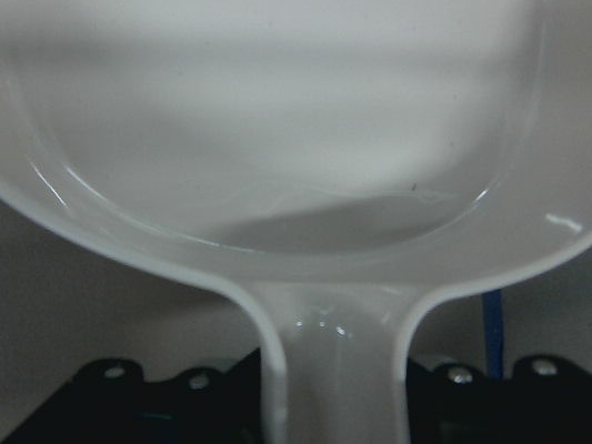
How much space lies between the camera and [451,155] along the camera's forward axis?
20.7 cm

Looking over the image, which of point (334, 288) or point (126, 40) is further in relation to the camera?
point (126, 40)

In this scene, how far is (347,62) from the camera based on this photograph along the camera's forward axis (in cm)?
20.2

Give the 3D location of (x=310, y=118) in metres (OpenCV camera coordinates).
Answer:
(0.006, -0.040, 0.198)

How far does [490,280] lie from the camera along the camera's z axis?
14.9cm

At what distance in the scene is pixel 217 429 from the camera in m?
0.096

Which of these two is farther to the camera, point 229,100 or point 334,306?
point 229,100

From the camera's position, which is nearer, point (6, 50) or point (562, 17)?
point (6, 50)

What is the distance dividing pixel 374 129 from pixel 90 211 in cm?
10.9

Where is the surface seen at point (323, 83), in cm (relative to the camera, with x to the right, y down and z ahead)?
(1.1, -5.3, 20.0)

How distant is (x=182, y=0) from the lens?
188mm

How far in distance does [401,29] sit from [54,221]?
5.87 inches

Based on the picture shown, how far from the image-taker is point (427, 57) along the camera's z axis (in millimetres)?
209

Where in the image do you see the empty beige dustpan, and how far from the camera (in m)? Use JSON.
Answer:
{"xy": [287, 96], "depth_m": 0.197}

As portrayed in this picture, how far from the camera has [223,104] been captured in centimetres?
19.2

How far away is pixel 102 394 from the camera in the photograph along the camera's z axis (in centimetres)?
9.9

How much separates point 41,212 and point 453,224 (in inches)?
5.46

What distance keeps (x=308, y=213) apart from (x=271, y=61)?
0.195 ft
